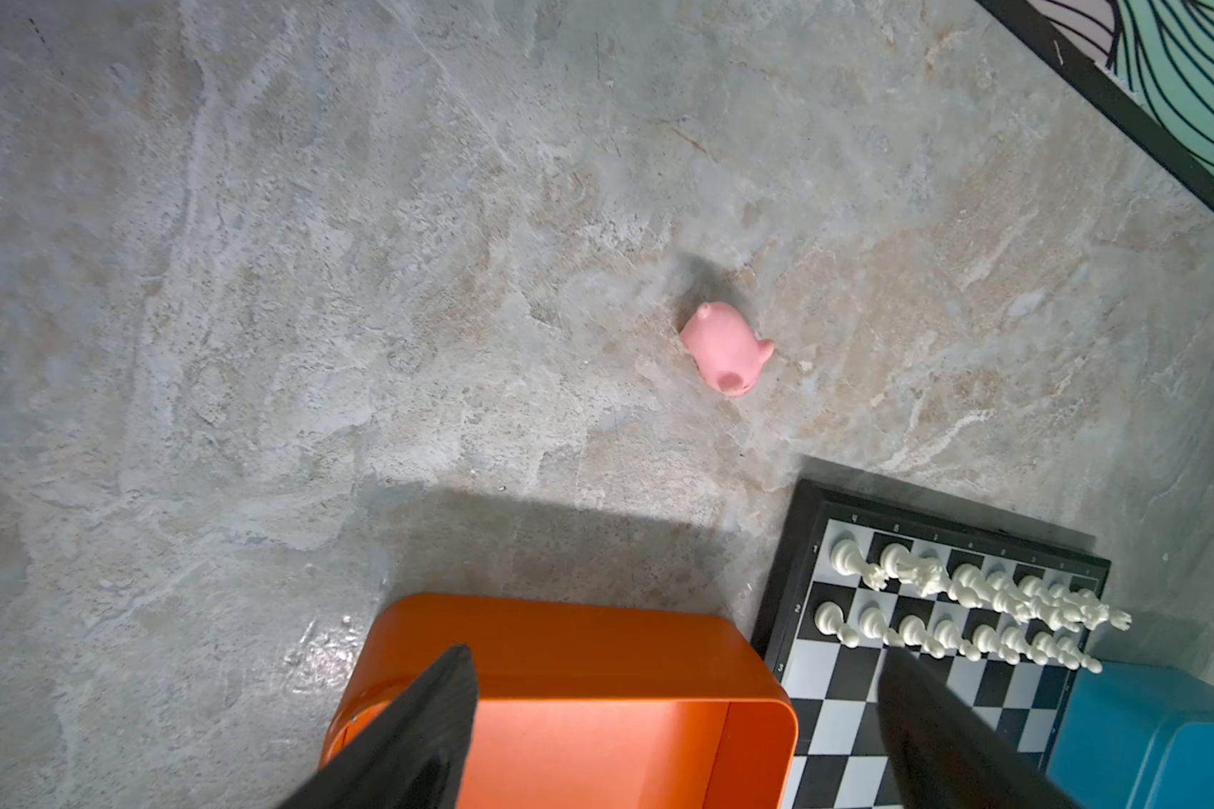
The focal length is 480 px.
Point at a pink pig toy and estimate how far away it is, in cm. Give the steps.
Location: (725, 349)
Endpoints: (690, 319), (757, 378)
Size in the image = √((757 - 690)² + (378 - 319)²) = 89 px
Physical size ≈ 4.0 cm
Depth = focal length · physical size / size in the image = 480 · 4.0 / 89 = 21.6 cm
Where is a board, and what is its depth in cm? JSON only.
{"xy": [1016, 697], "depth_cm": 33.9}
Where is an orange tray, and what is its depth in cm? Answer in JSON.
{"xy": [702, 727], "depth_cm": 26.6}
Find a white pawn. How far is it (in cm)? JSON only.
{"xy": [830, 622], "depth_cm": 26.0}
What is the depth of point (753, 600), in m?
0.271
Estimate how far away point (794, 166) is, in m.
0.245
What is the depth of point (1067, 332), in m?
0.333
